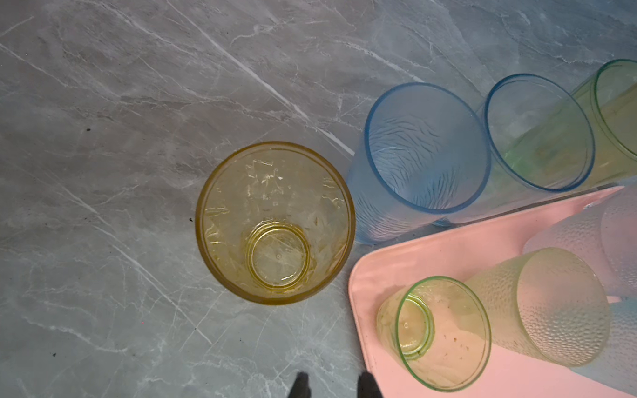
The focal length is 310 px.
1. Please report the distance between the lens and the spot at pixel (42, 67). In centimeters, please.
32.5 cm
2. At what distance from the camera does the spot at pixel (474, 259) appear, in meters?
0.317 m
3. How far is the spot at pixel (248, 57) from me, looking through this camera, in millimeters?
357 mm
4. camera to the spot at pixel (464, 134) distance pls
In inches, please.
8.2 in
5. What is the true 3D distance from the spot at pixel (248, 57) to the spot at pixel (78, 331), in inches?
11.4 in
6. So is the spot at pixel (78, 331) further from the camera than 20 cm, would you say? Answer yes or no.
yes
